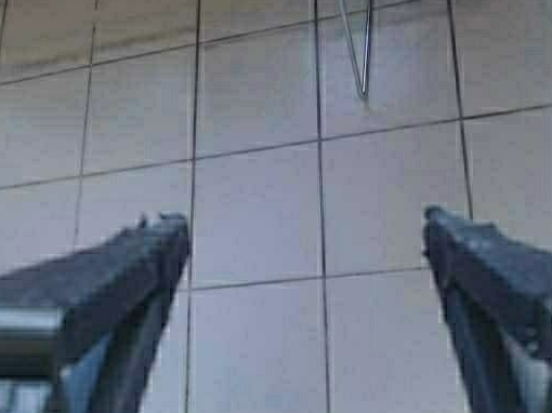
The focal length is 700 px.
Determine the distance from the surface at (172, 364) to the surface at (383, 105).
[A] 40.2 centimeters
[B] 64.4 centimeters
[B] 64.4 centimeters

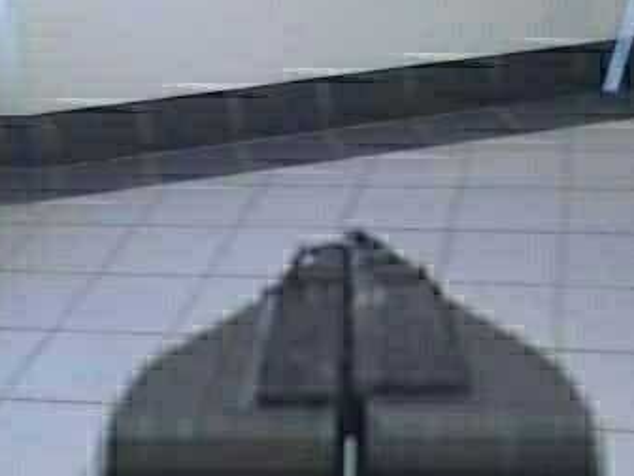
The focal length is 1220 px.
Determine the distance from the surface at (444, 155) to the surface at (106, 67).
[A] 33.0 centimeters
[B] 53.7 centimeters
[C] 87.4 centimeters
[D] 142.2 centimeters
[C] 87.4 centimeters

